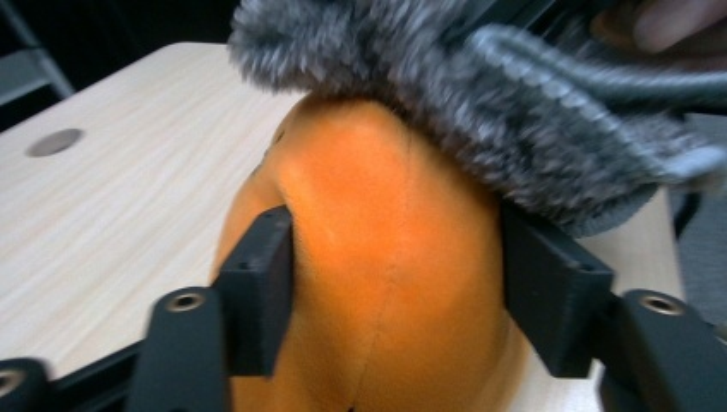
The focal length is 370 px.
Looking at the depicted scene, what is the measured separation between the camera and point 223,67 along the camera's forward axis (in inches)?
18.15

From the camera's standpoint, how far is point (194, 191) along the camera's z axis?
0.952 feet

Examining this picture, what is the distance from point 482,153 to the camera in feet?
0.299

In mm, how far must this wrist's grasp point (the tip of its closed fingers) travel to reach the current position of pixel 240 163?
230

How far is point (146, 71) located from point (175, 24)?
877 millimetres

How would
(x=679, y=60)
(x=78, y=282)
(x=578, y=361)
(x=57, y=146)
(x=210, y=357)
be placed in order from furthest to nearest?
(x=57, y=146) > (x=78, y=282) > (x=679, y=60) > (x=578, y=361) > (x=210, y=357)

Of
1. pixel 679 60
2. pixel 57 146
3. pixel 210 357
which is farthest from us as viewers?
pixel 57 146

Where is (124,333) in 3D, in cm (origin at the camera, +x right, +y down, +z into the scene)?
(-13.3, 7.1, 20.5)

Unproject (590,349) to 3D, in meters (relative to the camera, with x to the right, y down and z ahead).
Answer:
(0.043, 0.027, 0.071)

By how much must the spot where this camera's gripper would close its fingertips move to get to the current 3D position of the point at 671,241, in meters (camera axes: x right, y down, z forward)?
(0.167, 0.013, 0.098)

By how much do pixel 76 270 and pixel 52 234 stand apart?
0.176ft

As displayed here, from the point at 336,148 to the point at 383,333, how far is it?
0.042 metres

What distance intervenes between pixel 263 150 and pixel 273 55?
23.8 cm

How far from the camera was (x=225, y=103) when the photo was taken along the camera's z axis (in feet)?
1.281

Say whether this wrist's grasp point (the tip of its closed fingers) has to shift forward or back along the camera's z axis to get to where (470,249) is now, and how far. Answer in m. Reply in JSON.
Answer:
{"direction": "back", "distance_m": 0.030}

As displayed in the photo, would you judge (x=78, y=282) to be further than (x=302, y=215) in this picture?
Yes

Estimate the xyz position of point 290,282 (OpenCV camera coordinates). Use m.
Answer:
(-0.016, 0.017, 0.084)

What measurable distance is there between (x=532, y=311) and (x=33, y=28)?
218.4 cm

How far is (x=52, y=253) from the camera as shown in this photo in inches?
10.14

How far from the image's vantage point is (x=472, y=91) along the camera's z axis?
8.8 centimetres

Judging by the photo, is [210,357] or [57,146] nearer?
[210,357]

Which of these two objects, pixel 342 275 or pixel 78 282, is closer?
pixel 342 275

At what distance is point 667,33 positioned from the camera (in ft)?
0.339

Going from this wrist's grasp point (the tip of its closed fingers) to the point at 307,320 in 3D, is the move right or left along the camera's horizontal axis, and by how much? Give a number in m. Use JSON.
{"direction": "left", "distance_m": 0.022}

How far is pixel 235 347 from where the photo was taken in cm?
6.8

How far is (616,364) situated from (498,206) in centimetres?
4.0

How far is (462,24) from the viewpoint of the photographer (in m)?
0.087
